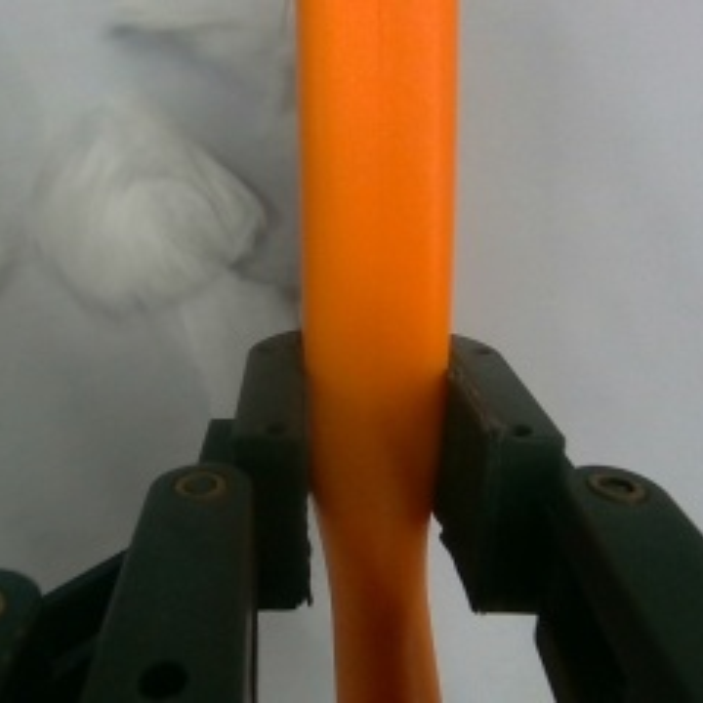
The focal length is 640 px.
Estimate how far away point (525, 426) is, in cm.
7.7
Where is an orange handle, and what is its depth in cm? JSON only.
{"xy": [376, 42], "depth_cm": 7.9}
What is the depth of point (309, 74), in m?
0.08
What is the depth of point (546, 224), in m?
0.17
